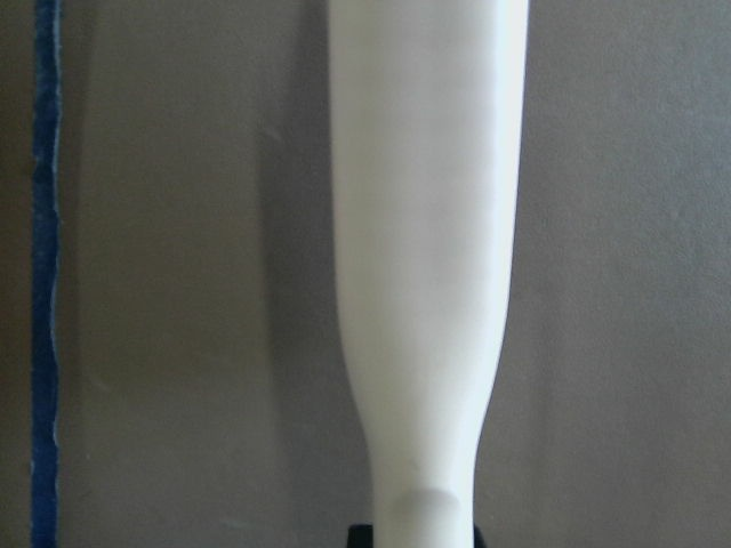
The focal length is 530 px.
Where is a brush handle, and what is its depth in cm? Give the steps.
Location: (427, 71)
Opposite edges: (336, 273), (508, 273)
Span in pixels = 508 - 336 = 172 px
Real span ≈ 4.1 cm
Depth = focal length × real span / span in pixels = 530 × 4.1 / 172 = 12.6 cm
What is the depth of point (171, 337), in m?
0.191
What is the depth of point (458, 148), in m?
0.117
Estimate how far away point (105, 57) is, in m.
0.180
